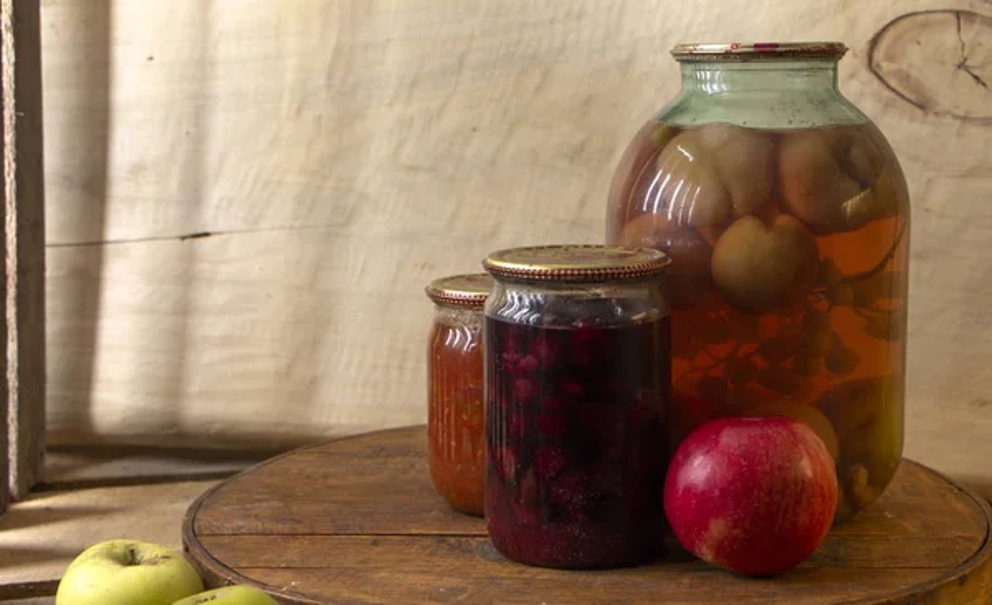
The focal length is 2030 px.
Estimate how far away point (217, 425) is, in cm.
139.7
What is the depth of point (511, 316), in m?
0.970
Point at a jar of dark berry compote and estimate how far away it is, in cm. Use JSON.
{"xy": [576, 405], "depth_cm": 96.0}
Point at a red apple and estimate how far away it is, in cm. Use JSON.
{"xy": [751, 493], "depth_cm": 94.4}
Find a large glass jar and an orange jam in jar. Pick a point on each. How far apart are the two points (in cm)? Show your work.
Large glass jar: at (776, 252), depth ≈ 98.9 cm
Orange jam in jar: at (457, 390), depth ≈ 106.8 cm
Difference in the image plane ≈ 17.2 cm
Depth difference = 106.8 − 98.9 = 7.9 cm
Straight-line distance = √(difference in the image plane² + depth difference²) = √(17.2² + 7.9²) = 18.9 cm
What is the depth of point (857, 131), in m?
1.018
